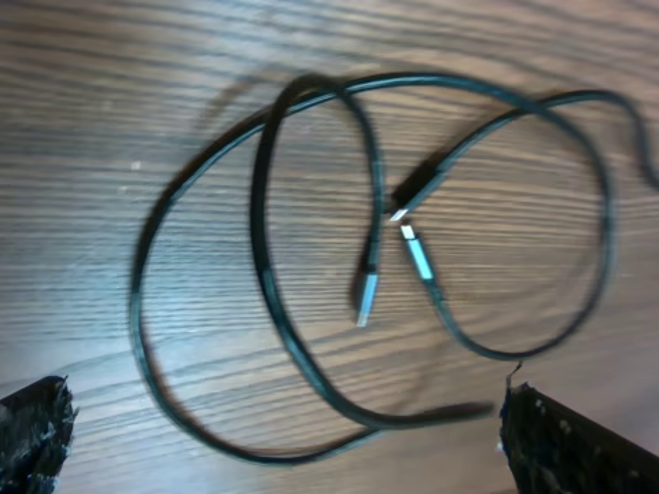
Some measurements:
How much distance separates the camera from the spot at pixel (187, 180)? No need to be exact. 16 centimetres
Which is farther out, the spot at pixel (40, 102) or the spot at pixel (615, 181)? the spot at pixel (615, 181)
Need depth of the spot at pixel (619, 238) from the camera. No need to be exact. 27 centimetres
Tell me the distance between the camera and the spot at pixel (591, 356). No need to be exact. 32 centimetres
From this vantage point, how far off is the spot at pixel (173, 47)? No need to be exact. 14 centimetres
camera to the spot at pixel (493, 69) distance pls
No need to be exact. 19 centimetres
